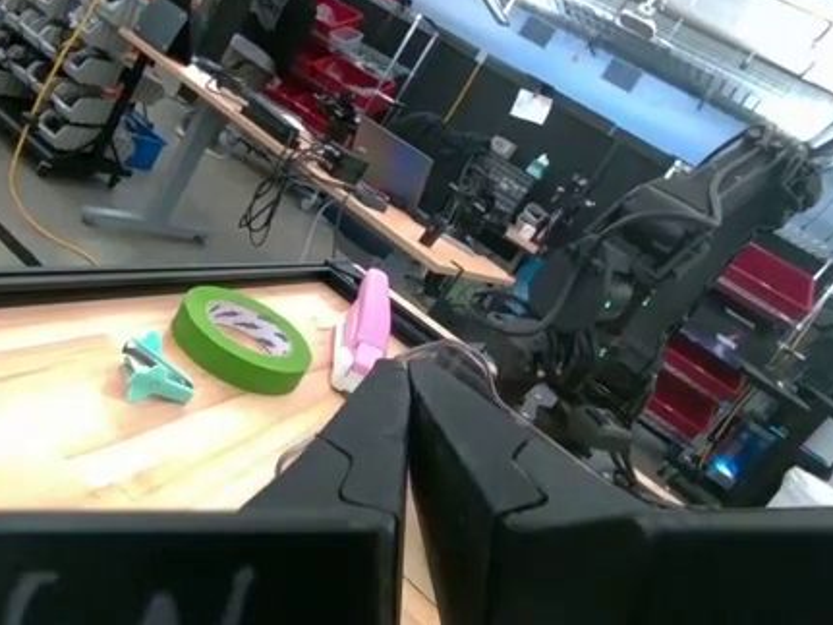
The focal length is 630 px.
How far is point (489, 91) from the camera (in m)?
5.113
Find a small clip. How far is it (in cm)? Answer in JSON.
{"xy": [157, 380], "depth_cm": 41.3}
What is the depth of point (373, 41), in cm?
525.7
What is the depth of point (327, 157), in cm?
220.3
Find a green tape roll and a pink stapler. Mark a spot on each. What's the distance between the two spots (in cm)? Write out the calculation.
Green tape roll: at (217, 308), depth ~ 54.9 cm
Pink stapler: at (362, 333), depth ~ 59.8 cm
Offset across the image ~ 13.0 cm
Depth offset = 59.8 - 54.9 = 4.9 cm
Total distance = sqrt(offset across the image**2 + depth offset**2) = sqrt(13.0**2 + 4.9**2) = 13.9 cm
